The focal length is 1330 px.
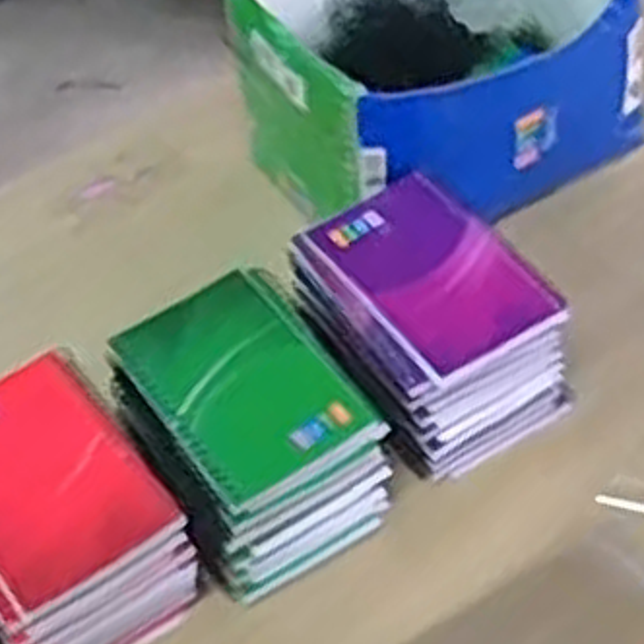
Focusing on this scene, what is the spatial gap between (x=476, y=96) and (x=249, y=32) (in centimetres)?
15.3

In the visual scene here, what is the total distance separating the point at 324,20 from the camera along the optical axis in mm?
935

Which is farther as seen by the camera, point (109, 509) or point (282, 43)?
point (282, 43)

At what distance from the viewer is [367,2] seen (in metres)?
0.938

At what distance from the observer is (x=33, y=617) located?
64.3 cm

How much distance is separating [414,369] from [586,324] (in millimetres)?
162

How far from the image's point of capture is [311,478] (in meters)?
0.677

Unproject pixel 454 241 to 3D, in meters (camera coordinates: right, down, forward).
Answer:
(0.075, -0.046, 0.749)

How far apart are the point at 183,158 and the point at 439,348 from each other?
32.8 centimetres

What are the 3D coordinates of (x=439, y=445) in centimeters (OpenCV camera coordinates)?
(6.4, 6.7, 72.6)

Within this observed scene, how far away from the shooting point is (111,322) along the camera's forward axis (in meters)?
0.863

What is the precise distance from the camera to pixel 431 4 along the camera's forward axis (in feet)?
3.114

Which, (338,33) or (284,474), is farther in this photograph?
(338,33)

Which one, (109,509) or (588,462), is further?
(588,462)

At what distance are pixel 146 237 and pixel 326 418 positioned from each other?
284mm

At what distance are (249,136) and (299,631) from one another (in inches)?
15.00

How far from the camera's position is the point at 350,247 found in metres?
0.763

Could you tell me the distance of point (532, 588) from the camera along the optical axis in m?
0.669

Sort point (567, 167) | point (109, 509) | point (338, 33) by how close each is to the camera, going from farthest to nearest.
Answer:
point (338, 33) → point (567, 167) → point (109, 509)

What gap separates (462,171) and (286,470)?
0.248 metres

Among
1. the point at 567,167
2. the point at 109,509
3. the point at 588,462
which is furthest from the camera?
the point at 567,167

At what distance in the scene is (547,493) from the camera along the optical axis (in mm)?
740

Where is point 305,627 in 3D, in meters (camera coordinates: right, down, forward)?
(-0.008, 0.162, 0.713)
